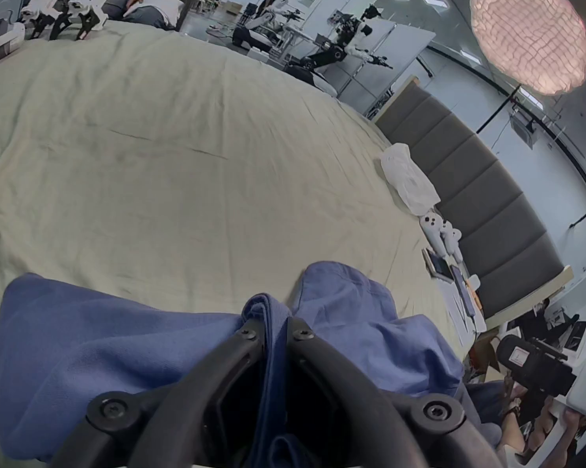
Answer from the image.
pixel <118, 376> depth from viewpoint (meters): 0.08
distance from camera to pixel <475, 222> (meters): 0.66
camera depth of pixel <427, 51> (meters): 5.26
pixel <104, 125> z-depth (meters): 0.18
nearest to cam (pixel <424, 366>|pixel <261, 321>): pixel <261, 321>
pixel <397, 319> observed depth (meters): 0.22
